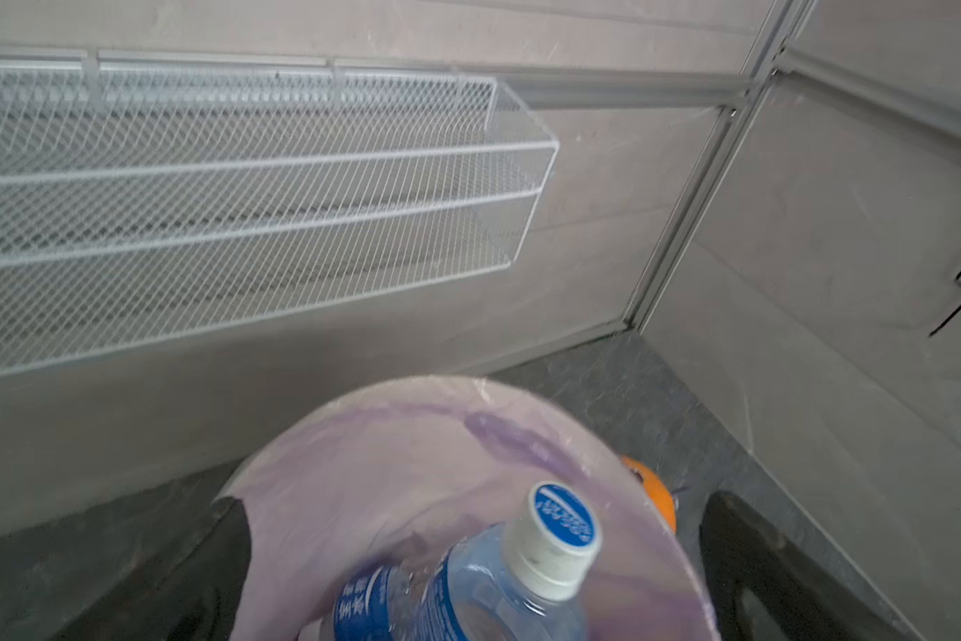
The sideways direction that takes the gripper away from the white cap at (x=554, y=535) is left.
Looking at the image, the white cap at (x=554, y=535) is positioned relative to the blue-labelled bottle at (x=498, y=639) in this vertical direction: up.
